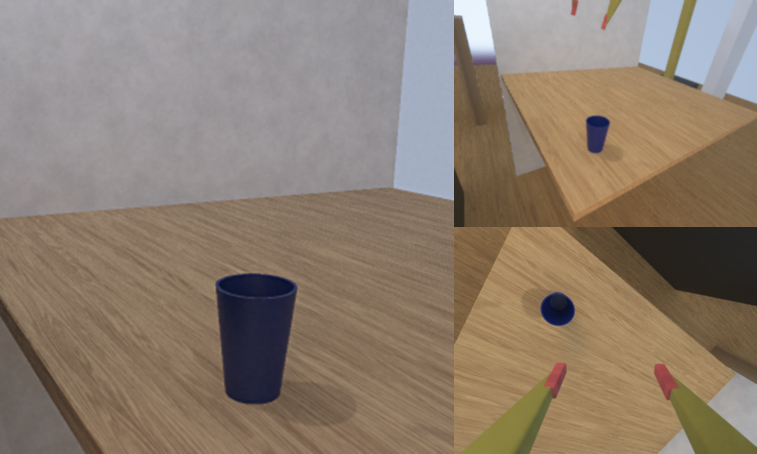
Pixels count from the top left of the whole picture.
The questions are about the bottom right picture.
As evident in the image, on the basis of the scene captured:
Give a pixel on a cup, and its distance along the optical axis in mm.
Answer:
(557, 309), 443 mm

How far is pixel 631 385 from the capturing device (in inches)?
24.90

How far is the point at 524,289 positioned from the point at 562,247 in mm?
142

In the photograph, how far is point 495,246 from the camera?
1.03 meters

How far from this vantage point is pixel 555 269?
1.333ft

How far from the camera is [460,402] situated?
48.7 cm

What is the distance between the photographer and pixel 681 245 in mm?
808

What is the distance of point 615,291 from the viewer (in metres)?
0.47

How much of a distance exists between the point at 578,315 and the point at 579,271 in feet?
0.38

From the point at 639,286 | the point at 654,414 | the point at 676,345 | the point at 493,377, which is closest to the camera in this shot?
the point at 493,377

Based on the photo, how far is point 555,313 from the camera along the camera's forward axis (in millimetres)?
411

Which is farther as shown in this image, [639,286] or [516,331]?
[639,286]

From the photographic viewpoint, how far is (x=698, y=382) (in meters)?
0.72

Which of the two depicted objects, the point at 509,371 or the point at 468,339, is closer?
the point at 468,339

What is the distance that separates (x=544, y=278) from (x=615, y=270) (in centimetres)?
97.9

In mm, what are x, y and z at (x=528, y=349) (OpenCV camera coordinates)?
(-225, 27, 473)

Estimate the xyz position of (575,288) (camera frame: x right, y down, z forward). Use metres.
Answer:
(-0.081, -0.141, 0.435)

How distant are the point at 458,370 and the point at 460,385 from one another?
51 mm
